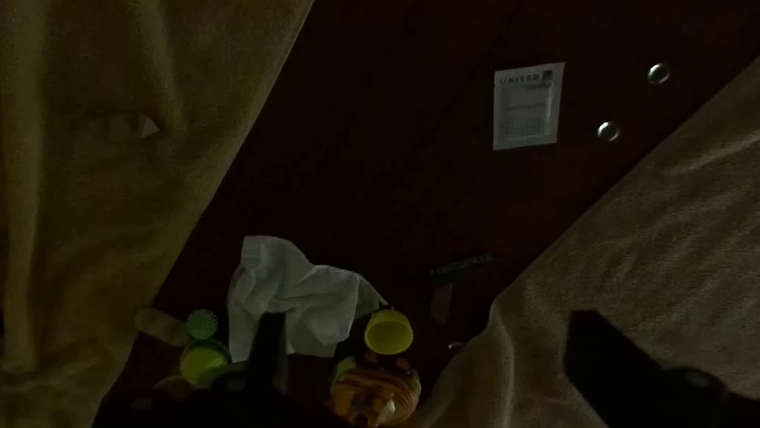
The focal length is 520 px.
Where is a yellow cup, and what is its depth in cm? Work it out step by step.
Pixel: (388, 334)
Edge pixels: (365, 327), (413, 337)
Size in pixels = √((413 - 365)² + (337 - 327)²) = 49 px
True size ≈ 6.2 cm
Depth = focal length · true size / size in pixels = 520 · 6.2 / 49 = 65.8 cm
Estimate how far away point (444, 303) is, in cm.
64.1
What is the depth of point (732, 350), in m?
0.652
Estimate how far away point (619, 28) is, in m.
0.461
